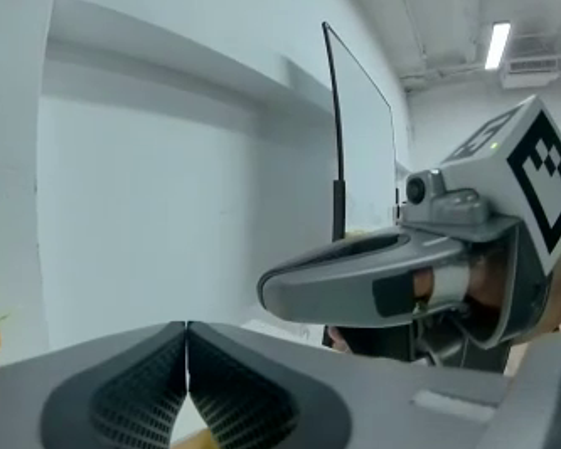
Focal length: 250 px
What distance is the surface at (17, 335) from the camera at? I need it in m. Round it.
Maybe 0.22 metres.
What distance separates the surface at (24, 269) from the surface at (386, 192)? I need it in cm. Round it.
They're about 162 centimetres apart.
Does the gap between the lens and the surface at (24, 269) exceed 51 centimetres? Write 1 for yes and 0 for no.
0
